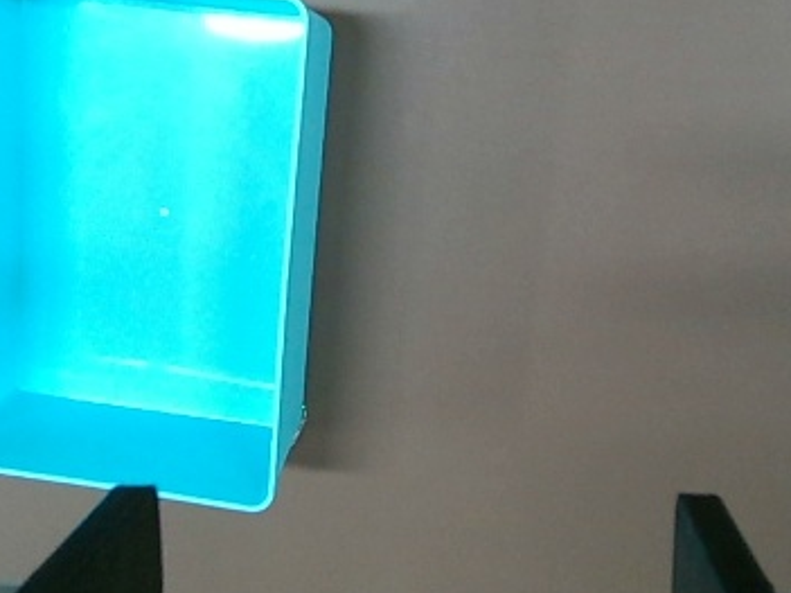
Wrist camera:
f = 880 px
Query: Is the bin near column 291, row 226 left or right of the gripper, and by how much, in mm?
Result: 99 millimetres left.
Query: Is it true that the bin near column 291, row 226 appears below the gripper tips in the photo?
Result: No.
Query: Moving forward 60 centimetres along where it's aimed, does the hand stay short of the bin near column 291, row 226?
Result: no
